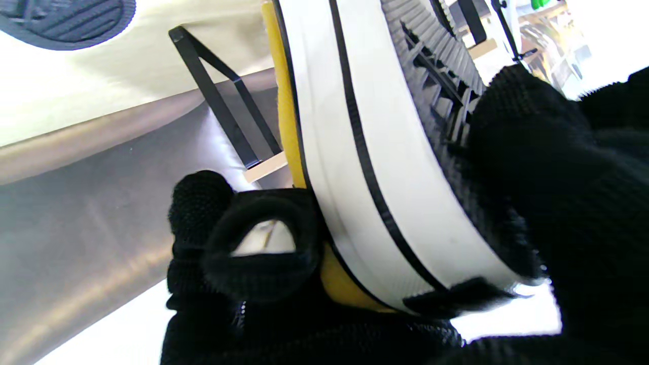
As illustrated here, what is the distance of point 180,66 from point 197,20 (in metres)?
0.079

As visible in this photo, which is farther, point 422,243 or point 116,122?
point 116,122

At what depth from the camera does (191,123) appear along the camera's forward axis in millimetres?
420

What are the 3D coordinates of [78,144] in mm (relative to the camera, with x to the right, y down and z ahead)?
(-315, -44, 341)

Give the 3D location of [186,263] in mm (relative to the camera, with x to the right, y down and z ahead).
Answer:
(-47, 27, 90)

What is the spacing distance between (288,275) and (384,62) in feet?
0.186

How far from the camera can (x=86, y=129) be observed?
338mm

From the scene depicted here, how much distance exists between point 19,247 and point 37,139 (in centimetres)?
12.2

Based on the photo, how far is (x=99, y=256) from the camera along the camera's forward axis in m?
0.341

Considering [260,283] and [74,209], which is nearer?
[260,283]

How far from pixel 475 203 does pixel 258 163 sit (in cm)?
25.4

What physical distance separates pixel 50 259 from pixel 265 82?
376 mm

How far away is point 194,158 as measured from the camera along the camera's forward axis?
1.359ft

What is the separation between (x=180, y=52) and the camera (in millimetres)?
269

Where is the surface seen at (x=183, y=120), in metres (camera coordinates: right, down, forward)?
(-0.221, -0.090, 0.414)

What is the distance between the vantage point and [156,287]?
0.369 metres

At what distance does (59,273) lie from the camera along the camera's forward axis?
319 millimetres

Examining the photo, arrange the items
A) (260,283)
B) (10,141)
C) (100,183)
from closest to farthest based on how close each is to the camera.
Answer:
(260,283) → (10,141) → (100,183)

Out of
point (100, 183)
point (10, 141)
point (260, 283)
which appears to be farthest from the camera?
point (100, 183)

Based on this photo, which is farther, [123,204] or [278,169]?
[123,204]

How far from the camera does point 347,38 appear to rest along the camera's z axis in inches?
2.79

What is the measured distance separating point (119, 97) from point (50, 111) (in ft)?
0.209

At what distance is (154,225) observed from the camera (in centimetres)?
37.6
